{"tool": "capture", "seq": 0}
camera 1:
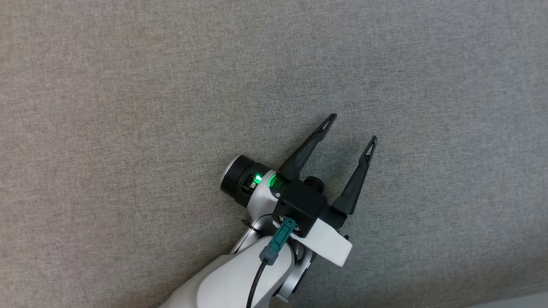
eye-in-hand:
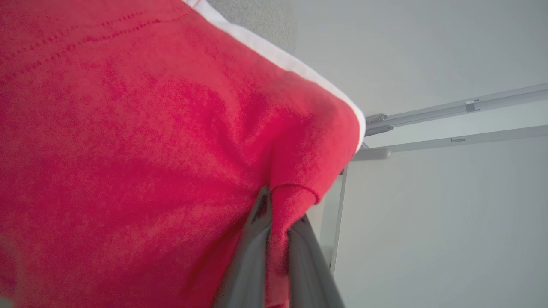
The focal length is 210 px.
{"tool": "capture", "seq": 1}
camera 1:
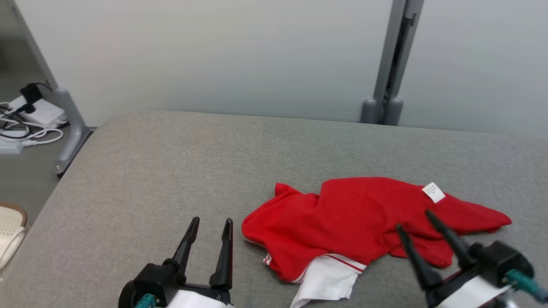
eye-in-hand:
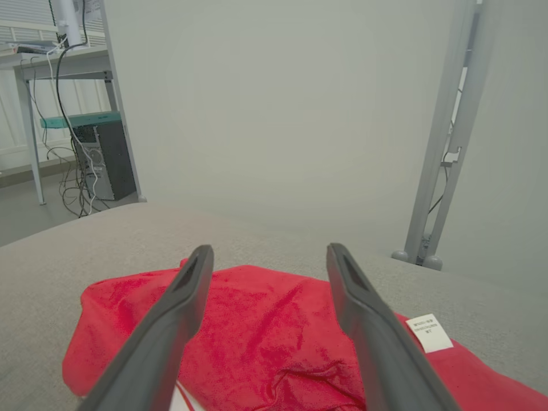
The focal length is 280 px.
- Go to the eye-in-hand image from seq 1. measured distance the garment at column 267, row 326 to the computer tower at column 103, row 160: 1381 millimetres
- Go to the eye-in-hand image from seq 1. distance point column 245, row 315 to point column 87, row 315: 144 millimetres
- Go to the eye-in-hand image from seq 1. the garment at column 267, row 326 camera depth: 236 millimetres
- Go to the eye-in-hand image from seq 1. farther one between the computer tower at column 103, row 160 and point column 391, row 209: the computer tower at column 103, row 160
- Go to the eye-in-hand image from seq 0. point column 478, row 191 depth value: 544 millimetres
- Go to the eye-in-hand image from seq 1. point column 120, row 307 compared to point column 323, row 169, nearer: point column 120, row 307
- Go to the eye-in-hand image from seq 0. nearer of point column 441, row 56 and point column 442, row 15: point column 442, row 15
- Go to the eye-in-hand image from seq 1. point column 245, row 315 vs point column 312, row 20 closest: point column 245, row 315
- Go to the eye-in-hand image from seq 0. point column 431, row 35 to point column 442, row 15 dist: 43 millimetres
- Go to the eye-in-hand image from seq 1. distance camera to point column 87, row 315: 241 millimetres
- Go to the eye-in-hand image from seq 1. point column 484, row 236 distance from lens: 598 millimetres
